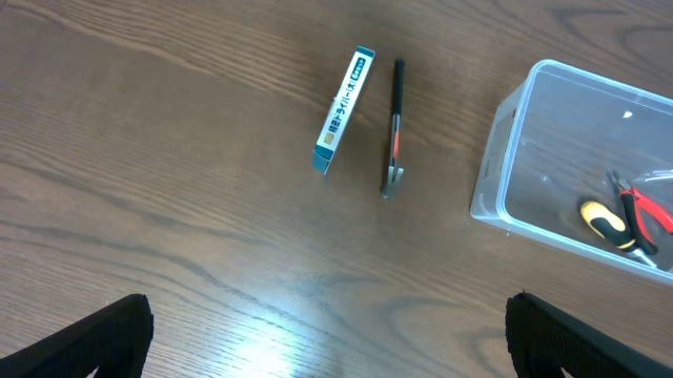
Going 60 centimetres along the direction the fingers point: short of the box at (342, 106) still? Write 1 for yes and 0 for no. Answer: 0
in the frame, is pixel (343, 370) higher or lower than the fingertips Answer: lower
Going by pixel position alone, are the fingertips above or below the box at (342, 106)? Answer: below
